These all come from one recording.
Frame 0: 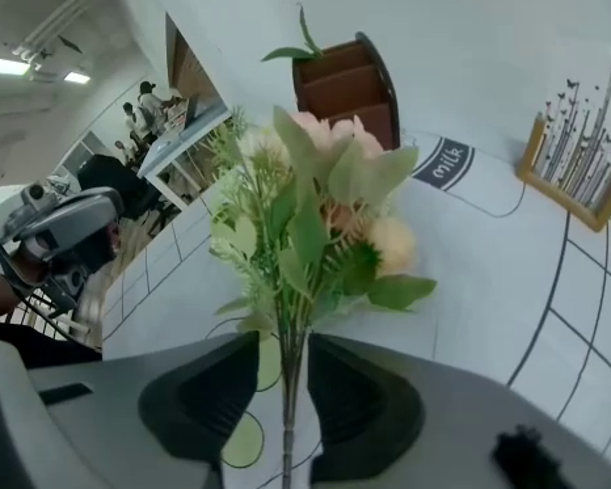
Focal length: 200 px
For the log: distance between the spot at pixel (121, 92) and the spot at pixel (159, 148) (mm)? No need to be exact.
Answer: It comes to 4072 mm.
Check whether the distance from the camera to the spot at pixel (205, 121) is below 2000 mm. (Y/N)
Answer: Y
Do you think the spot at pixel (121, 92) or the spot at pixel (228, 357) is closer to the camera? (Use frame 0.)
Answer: The spot at pixel (228, 357), it seems.
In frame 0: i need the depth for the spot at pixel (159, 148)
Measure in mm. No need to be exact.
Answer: Somewhere near 1008 mm.
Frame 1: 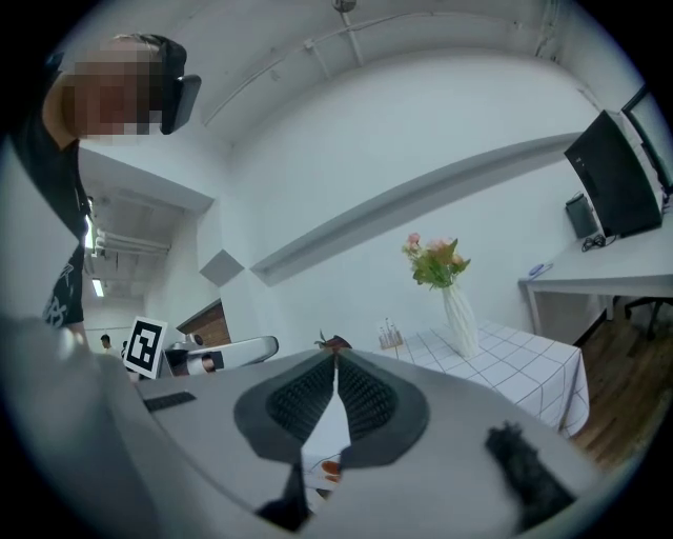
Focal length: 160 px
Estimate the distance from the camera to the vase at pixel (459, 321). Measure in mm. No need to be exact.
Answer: Around 346 mm.
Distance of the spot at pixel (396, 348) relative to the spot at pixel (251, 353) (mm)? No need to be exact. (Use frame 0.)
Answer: Best guess: 89 mm.
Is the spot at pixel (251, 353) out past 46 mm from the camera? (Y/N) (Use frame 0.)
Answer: Y
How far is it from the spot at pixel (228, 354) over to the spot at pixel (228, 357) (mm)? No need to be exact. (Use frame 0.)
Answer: 1 mm
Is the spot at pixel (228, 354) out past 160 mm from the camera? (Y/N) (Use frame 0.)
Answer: N
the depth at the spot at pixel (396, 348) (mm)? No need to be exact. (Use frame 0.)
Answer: Roughly 115 mm from the viewpoint.
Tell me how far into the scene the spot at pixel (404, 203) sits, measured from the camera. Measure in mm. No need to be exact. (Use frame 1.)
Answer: The camera is 867 mm from the spot at pixel (404, 203).
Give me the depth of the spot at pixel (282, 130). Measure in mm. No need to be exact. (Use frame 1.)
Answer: I'd estimate 1114 mm.
